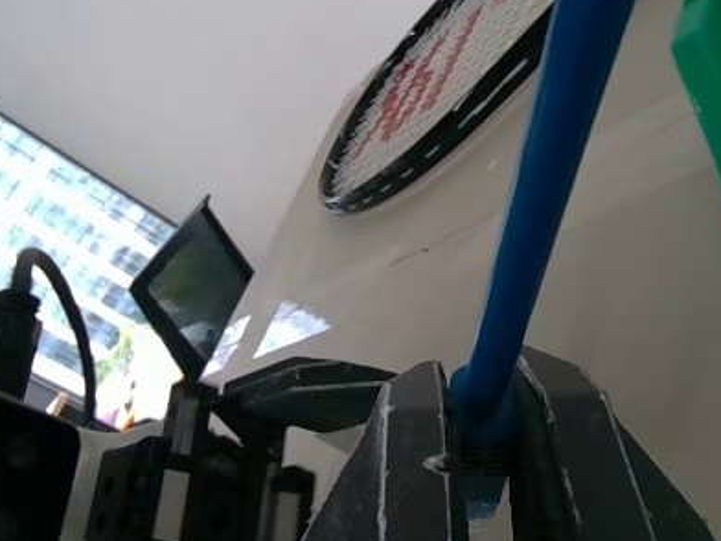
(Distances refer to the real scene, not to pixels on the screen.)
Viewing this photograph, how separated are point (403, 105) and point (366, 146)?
54 mm

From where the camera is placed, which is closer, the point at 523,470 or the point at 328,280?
the point at 523,470

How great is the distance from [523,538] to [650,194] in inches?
9.69

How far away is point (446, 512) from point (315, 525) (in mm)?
13

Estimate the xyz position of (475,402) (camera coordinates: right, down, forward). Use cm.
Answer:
(1.3, 1.5, 8.3)

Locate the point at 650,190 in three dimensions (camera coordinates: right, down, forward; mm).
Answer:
(119, -33, 292)

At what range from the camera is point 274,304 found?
2.408ft

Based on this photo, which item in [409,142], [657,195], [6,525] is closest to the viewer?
[6,525]

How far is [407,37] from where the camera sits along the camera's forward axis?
68.9 cm

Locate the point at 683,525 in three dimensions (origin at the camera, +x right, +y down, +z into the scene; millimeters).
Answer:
(29, 23, 63)

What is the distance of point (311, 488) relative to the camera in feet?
0.755

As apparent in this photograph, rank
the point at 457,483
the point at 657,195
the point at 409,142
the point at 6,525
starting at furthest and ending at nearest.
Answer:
the point at 409,142
the point at 657,195
the point at 6,525
the point at 457,483

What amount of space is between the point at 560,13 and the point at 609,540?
0.148ft

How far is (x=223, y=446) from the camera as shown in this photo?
21.9 centimetres

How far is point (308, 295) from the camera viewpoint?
65.2 cm

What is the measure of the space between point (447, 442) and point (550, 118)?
0.033m

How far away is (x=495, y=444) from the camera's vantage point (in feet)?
0.277

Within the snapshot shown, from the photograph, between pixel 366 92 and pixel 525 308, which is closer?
pixel 525 308

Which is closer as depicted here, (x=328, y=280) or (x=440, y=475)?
(x=440, y=475)

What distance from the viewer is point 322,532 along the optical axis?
0.066m

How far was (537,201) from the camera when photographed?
0.066m

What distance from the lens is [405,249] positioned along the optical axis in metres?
0.509

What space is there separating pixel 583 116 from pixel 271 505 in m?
0.180
